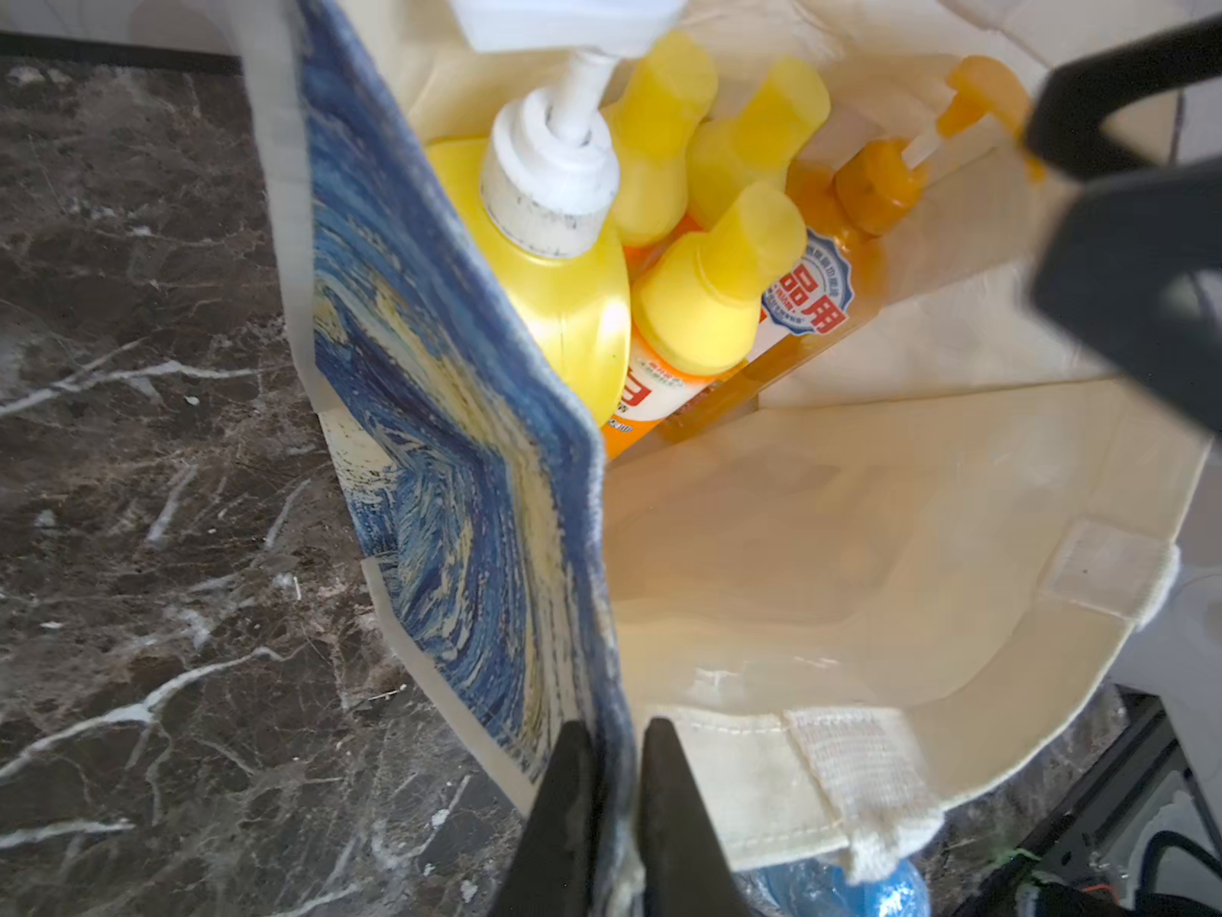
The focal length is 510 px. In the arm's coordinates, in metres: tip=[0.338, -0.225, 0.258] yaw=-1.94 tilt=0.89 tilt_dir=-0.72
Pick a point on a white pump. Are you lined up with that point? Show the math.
White pump: pixel (552, 170)
Where the gripper would land if it went straight down: (456, 685)
Gap right in the picture ~ -0.019 m (measured parallel to the ground, though from here the point appears right of the landing spot)
Gap up in the picture ~ 0.117 m
Picture right, in the arm's axes = (cos(yaw), sin(yaw)) = (cos(-1.94), sin(-1.94)) = (-0.361, -0.933)
Picture up, in the arm's axes = (-sin(yaw), cos(yaw)) = (0.933, -0.361)
Move = gap right * picture right + gap up * picture up = -0.019 * (-0.361, -0.933) + 0.117 * (0.933, -0.361) = (0.116, -0.025) m
Goal = tip + move = (0.338, -0.225) + (0.116, -0.025) = (0.454, -0.250) m
Length of the move = sqrt(0.116**2 + (-0.025)**2) = 0.119 m
Lined up (within 0.02 m)? 0.119 >= 0.02, so no
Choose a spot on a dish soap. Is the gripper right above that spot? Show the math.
Dish soap: pixel (694, 300)
Where the gripper would land if it went straight down: (456, 685)
Gap right in the picture ~ 0.044 m
Gap up in the picture ~ 0.125 m
Picture right, in the arm's axes = (cos(yaw), sin(yaw)) = (cos(-1.94), sin(-1.94)) = (-0.361, -0.933)
Picture up, in the arm's axes = (-sin(yaw), cos(yaw)) = (0.933, -0.361)
Move = gap right * picture right + gap up * picture up = 0.044 * (-0.361, -0.933) + 0.125 * (0.933, -0.361) = (0.101, -0.086) m
Goal = tip + move = (0.338, -0.225) + (0.101, -0.086) = (0.439, -0.311) m
Length of the move = sqrt(0.101**2 + (-0.086)**2) = 0.133 m
Lined up (within 0.02 m)? 0.133 >= 0.02, so no
